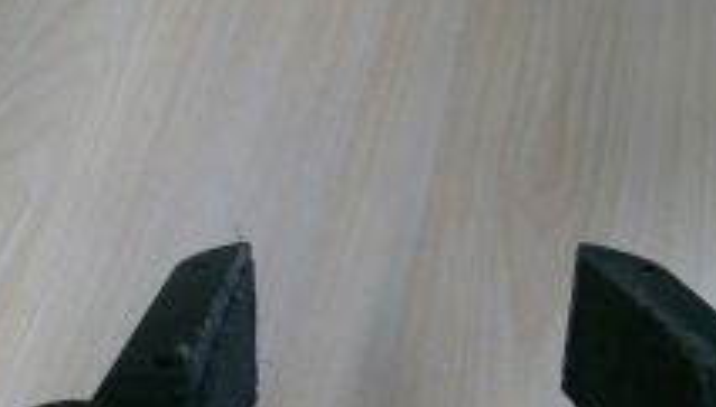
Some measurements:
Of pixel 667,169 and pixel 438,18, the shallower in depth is pixel 667,169.
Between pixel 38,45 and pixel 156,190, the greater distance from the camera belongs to pixel 38,45.
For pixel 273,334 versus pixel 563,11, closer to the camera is pixel 273,334.
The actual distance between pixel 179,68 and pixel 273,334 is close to 10.8 centimetres.
